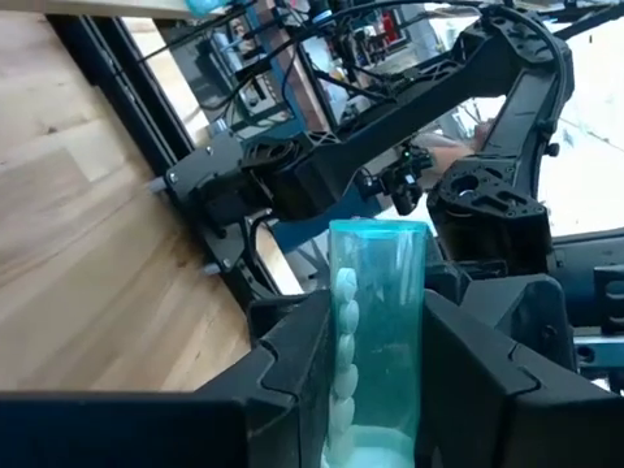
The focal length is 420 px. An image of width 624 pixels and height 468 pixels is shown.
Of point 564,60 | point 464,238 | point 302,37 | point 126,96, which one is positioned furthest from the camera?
point 302,37

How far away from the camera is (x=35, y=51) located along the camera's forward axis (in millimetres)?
361

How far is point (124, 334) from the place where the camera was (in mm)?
338

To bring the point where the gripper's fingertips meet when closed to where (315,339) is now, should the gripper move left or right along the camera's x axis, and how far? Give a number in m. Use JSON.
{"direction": "left", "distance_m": 0.017}

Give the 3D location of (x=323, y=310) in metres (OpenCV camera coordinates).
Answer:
(0.003, 0.016, 0.091)

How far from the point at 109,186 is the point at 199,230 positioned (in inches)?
3.94

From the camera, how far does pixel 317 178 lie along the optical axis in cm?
42.7

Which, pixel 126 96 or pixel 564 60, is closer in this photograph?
pixel 564 60

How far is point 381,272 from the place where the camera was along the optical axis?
88 millimetres

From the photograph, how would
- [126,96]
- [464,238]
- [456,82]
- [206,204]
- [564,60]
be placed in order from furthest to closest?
[206,204]
[126,96]
[456,82]
[564,60]
[464,238]

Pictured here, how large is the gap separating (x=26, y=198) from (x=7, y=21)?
0.499 ft

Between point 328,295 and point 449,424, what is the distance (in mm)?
37

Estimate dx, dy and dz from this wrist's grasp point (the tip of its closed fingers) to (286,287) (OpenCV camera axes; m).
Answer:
(-0.055, 0.061, 0.524)

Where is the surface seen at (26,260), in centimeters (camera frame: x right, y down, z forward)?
(-18.7, 1.8, 28.8)

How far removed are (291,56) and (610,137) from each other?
4416mm

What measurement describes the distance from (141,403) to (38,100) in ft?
1.27

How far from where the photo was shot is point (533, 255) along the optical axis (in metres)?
0.22

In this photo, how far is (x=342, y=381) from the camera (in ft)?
0.29

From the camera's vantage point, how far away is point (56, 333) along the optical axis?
0.29 metres

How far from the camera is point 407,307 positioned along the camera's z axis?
0.288 ft

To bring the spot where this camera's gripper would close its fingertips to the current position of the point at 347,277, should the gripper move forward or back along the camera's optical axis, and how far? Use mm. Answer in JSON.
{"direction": "back", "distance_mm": 19}

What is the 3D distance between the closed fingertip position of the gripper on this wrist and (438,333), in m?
0.03

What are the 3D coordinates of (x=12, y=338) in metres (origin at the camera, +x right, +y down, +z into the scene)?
(-0.178, 0.063, 0.262)

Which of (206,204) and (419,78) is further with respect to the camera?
(206,204)

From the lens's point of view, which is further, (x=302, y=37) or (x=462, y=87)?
(x=302, y=37)

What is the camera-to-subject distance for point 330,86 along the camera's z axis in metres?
1.57

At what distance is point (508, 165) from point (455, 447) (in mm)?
254
